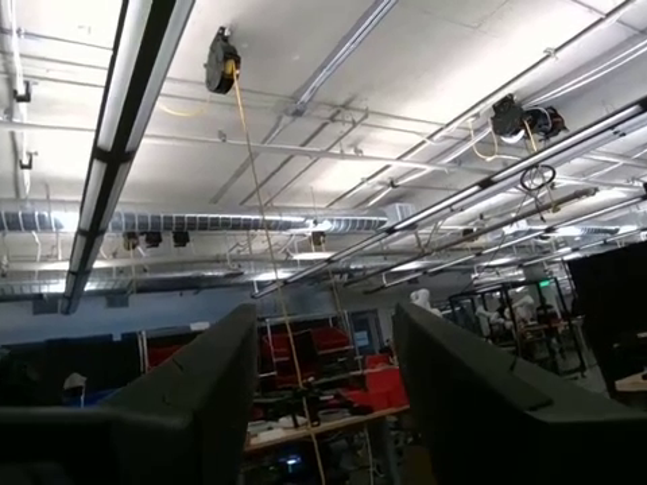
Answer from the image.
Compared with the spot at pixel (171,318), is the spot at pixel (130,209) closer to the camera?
Yes.

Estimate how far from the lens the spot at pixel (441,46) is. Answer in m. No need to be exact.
2.6 meters.

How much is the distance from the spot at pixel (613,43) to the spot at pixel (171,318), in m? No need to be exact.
4.3 meters.

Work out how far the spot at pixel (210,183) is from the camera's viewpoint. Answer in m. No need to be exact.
3.5 meters.

